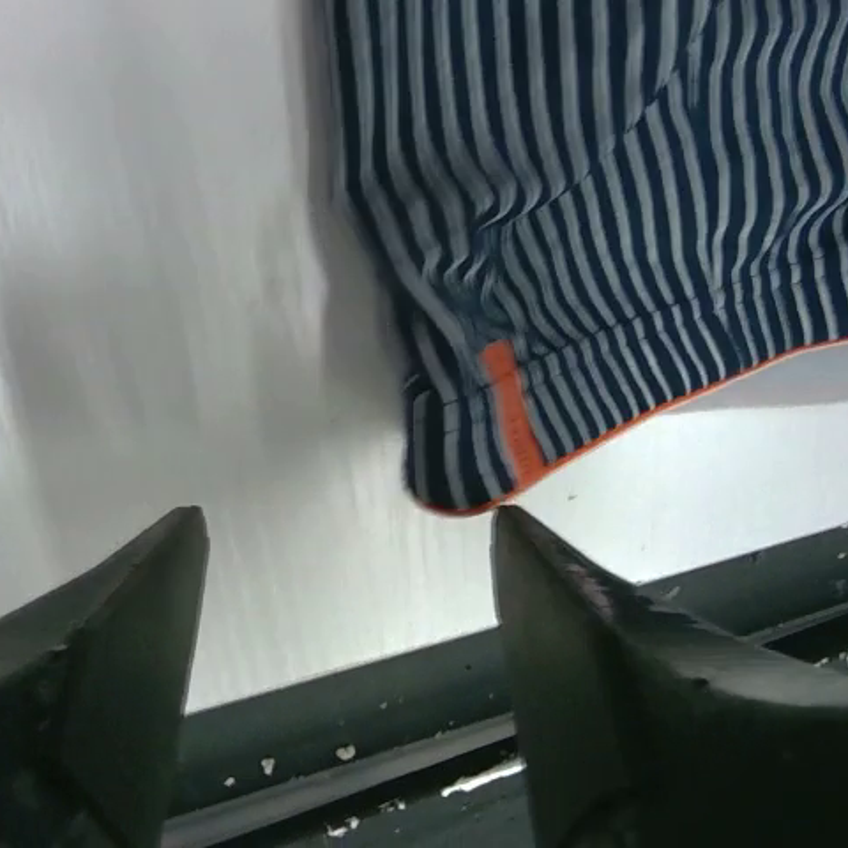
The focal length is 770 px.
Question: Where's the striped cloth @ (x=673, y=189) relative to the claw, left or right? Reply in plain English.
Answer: From the hand's current position, the striped cloth is to the right.

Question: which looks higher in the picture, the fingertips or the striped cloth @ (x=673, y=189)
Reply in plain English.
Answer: In the picture, the striped cloth @ (x=673, y=189) appears higher than the fingertips.

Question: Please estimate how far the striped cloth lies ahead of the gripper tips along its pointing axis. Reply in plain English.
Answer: The remaining forward travel before the fingers are even with the striped cloth is 2.9 inches.

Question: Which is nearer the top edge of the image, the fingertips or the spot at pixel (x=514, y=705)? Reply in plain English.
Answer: The fingertips are nearer the top of the image than the spot at pixel (x=514, y=705).

